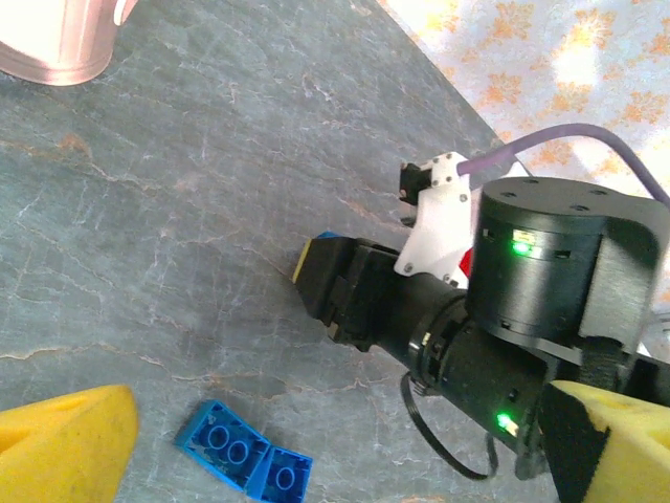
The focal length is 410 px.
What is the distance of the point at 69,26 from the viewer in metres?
0.235

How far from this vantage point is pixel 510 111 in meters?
0.630

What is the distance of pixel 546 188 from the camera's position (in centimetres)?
17.7

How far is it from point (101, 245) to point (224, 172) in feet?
0.360

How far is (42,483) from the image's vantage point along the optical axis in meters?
0.067

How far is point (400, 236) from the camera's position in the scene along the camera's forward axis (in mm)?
431

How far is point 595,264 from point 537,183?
48 mm

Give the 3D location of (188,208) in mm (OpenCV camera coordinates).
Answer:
(-104, -33, 303)

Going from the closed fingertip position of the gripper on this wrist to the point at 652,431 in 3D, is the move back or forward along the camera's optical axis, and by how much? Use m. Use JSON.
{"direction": "back", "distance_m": 0.025}

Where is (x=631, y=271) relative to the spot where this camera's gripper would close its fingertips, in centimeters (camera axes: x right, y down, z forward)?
(10.6, -2.8, 5.1)

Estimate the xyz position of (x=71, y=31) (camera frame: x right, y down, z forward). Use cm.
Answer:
(-15.1, -12.9, 23.8)

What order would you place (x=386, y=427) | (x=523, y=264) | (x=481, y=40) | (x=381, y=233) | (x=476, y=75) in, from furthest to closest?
(x=476, y=75) > (x=481, y=40) > (x=381, y=233) > (x=386, y=427) > (x=523, y=264)

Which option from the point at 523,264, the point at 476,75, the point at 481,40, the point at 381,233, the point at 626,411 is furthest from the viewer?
the point at 476,75

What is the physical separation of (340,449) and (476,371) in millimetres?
167

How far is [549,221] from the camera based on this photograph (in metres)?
0.149

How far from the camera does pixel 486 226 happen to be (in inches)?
6.65

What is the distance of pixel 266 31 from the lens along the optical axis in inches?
15.91

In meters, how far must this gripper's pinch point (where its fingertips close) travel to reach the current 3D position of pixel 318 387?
0.239

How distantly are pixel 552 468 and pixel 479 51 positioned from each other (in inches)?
24.12

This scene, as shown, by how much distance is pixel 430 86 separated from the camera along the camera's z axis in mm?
559

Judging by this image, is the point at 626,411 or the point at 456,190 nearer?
the point at 626,411

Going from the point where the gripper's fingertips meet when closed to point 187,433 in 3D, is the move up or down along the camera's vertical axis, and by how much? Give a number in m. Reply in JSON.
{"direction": "down", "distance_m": 0.072}

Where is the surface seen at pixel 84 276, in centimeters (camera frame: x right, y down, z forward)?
(-15.0, 1.4, 25.0)

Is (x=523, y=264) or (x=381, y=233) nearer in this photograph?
(x=523, y=264)

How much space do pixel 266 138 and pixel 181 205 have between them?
0.106 metres

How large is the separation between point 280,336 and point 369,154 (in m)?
0.224

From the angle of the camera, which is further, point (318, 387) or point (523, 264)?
point (318, 387)
